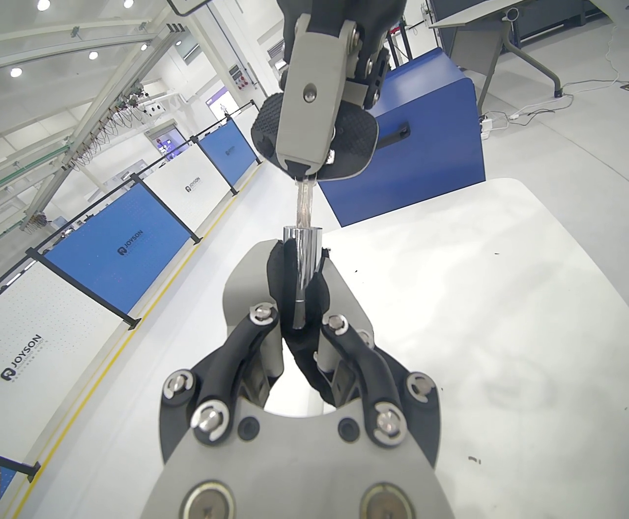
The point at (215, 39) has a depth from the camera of 4.24 m.
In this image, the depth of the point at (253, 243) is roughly 2.46 m.
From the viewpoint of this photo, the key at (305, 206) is 0.11 m away.
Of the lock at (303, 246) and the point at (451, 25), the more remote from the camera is the point at (451, 25).
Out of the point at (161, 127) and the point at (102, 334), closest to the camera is the point at (102, 334).
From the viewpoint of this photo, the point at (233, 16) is 4.19 m away.
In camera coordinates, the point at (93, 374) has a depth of 2.26 m.
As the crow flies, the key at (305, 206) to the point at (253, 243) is 2.41 m.
